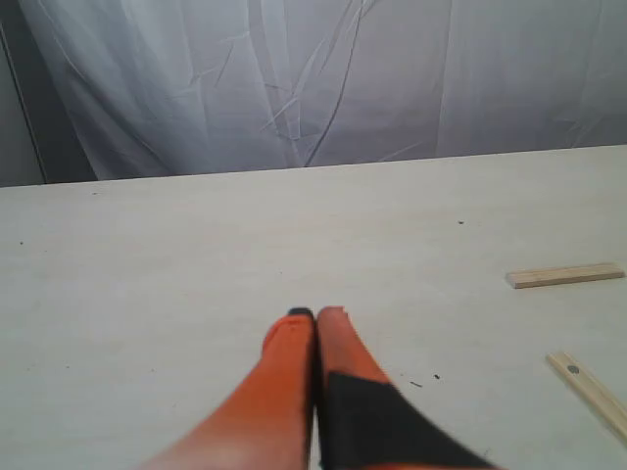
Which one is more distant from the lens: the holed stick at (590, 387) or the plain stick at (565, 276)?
The plain stick.
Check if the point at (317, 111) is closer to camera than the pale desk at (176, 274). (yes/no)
No.
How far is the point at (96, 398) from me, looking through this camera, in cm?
~34.2 centimeters.
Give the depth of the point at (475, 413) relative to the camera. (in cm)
~32.6 centimeters.
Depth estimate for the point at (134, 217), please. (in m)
~0.577 meters.
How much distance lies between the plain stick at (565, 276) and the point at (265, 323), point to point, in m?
~0.282 meters.
